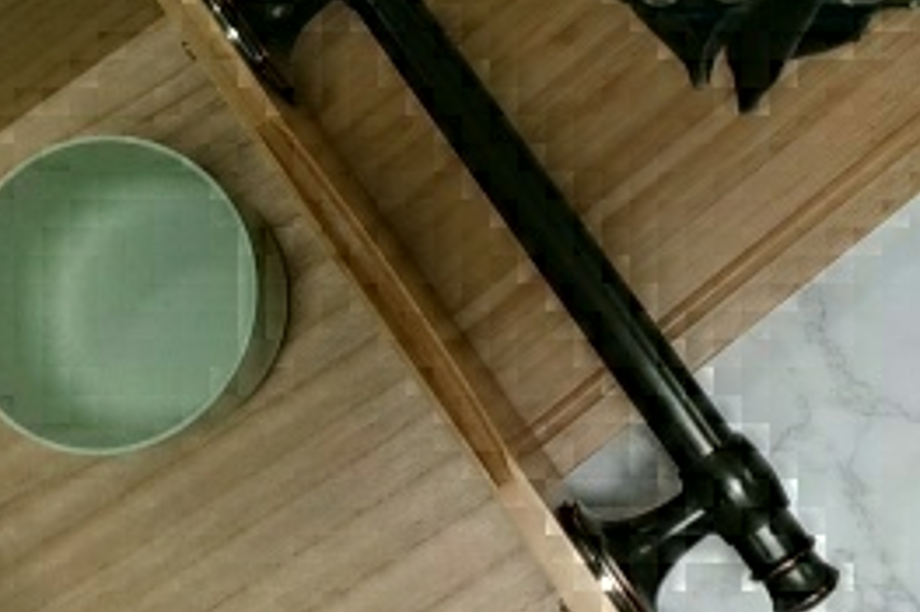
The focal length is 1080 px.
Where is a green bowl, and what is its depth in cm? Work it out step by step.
Location: (113, 292)
Opposite edges: (0, 185), (225, 410)
Size in pixels = √((225 − 0)² + (410 − 185)²) = 318 px
Real size ≈ 11.4 cm
Distance = focal length × real size / size in pixels = 1080 × 11.4 / 318 = 38.7 cm
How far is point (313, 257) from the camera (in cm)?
41.8
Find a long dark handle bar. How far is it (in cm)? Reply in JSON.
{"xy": [533, 222], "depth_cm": 36.1}
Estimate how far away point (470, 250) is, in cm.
42.8
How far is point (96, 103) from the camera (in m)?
0.432
